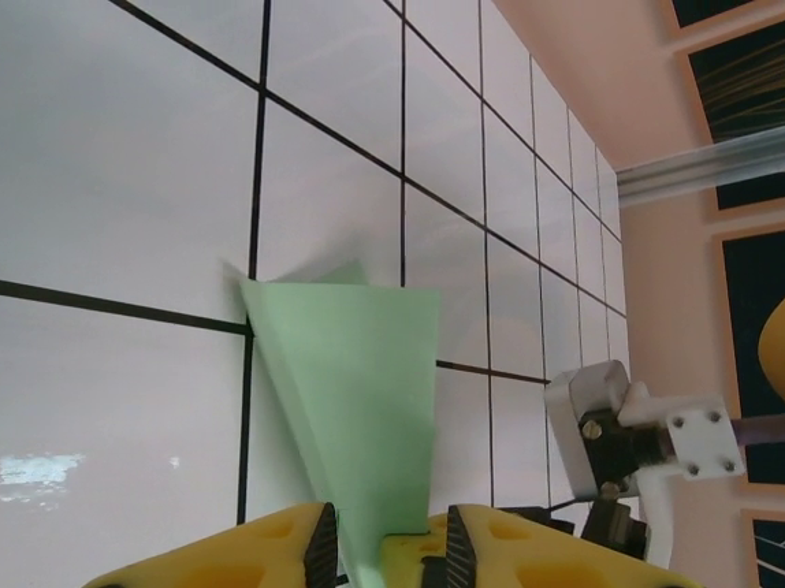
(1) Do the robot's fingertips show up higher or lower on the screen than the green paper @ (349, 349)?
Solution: lower
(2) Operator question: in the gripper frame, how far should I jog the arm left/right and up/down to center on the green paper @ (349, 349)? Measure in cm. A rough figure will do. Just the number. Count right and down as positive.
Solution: -2, 3
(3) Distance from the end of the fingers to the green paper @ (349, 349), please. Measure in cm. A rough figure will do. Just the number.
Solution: 13
